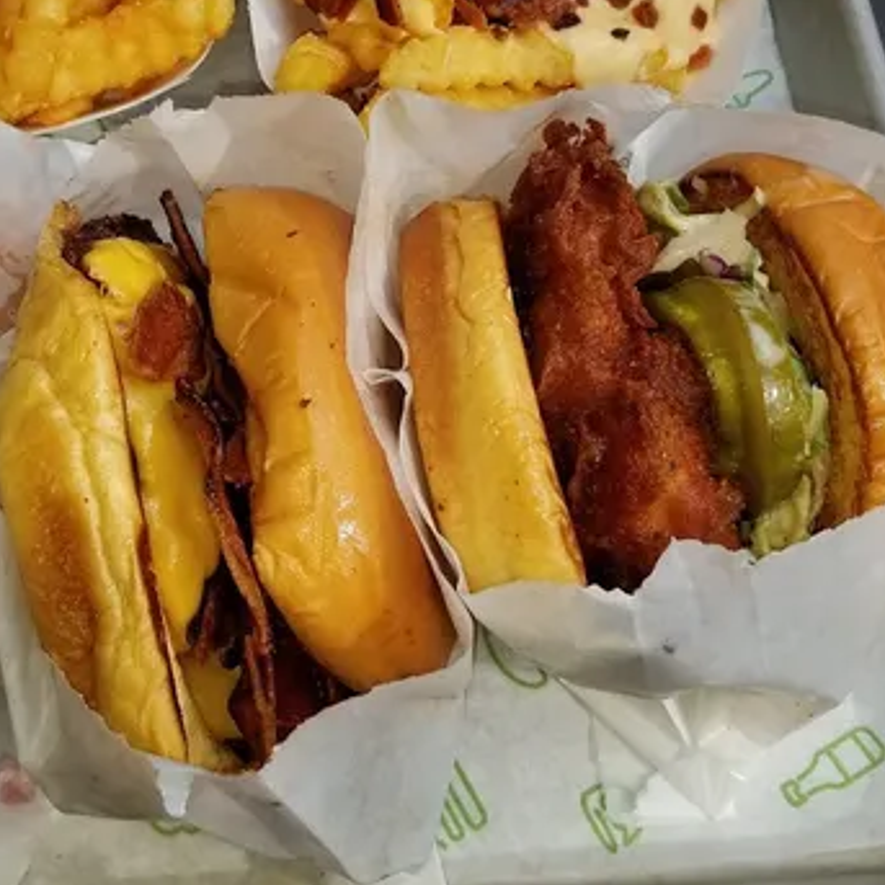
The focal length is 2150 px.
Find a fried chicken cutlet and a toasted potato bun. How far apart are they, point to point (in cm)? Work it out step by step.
Fried chicken cutlet: pixel (610, 362), depth ≈ 37.1 cm
Toasted potato bun: pixel (83, 504), depth ≈ 35.1 cm
Offset in the image plane ≈ 9.2 cm
Depth offset = 37.1 − 35.1 = 2.0 cm
Straight-line distance = √(offset in the image plane² + depth offset²) = √(9.2² + 2.0²) = 9.4 cm
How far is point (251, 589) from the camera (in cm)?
35.9
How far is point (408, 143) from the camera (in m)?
0.409
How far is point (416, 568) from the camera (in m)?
0.367
